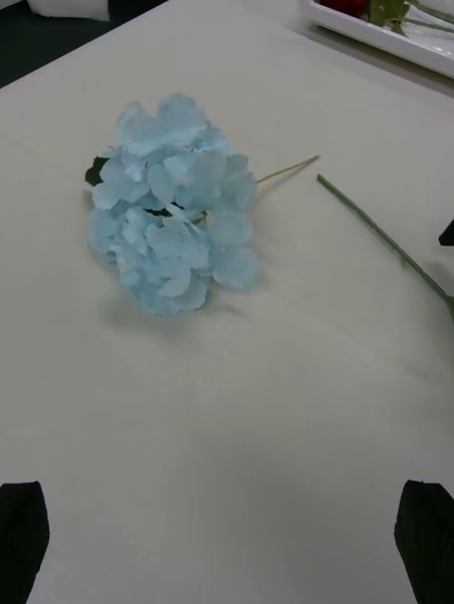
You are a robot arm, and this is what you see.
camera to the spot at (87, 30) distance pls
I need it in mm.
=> 1877 millimeters.
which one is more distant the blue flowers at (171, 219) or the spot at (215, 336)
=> The spot at (215, 336).
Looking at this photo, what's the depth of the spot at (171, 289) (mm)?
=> 312 millimeters.
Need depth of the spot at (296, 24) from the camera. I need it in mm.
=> 648 millimeters.
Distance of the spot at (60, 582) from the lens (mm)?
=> 236 millimeters.
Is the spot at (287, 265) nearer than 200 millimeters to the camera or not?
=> No.
